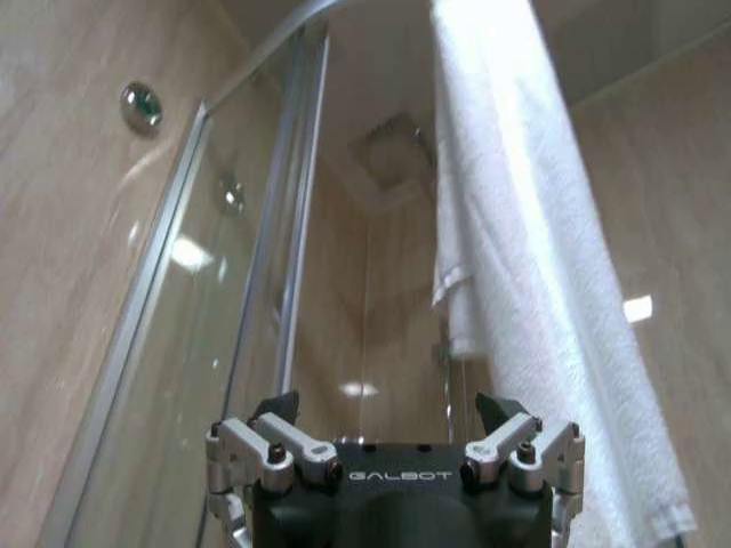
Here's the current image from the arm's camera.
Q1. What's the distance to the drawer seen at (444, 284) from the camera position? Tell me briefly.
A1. This photo doesn't show any drawer.

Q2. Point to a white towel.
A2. (537, 284)

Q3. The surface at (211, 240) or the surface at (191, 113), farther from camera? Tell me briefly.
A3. The surface at (191, 113) lies farther out.

